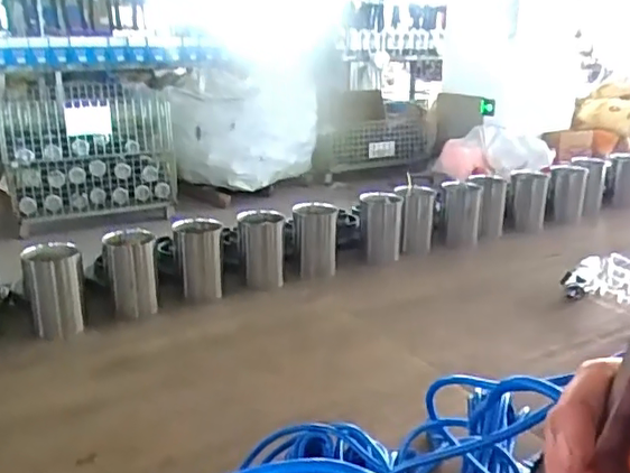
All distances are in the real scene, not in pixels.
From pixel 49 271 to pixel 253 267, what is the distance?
37.4 cm

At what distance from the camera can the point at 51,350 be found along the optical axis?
1.034 meters

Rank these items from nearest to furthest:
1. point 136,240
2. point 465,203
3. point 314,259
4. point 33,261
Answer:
point 33,261, point 136,240, point 314,259, point 465,203

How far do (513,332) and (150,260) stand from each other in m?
0.632

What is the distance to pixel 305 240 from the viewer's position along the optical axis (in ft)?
4.310

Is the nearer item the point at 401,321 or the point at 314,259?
the point at 401,321

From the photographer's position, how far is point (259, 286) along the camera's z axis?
128.3cm

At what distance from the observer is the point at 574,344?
41.34 inches

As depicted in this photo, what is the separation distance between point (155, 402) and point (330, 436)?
0.909 feet

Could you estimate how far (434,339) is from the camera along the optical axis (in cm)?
106.5

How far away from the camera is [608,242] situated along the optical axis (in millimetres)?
1586

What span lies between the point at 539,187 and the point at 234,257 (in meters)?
0.838

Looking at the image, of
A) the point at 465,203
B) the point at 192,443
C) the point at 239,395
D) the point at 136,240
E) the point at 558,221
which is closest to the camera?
the point at 192,443

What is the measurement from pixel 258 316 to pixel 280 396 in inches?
9.32

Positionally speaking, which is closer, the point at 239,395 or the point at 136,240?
the point at 239,395

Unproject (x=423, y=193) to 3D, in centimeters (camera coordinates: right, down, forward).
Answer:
(24.4, -9.7, 147.5)

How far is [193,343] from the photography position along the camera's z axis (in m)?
1.005

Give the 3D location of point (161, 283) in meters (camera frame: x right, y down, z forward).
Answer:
(-0.313, 0.095, 1.336)

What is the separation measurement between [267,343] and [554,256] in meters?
0.773

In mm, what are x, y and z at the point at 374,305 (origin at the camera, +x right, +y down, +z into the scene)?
(107, 123, 1169)

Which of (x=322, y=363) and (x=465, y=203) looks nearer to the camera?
(x=322, y=363)

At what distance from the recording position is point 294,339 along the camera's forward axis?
1.028 meters

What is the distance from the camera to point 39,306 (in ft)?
3.559
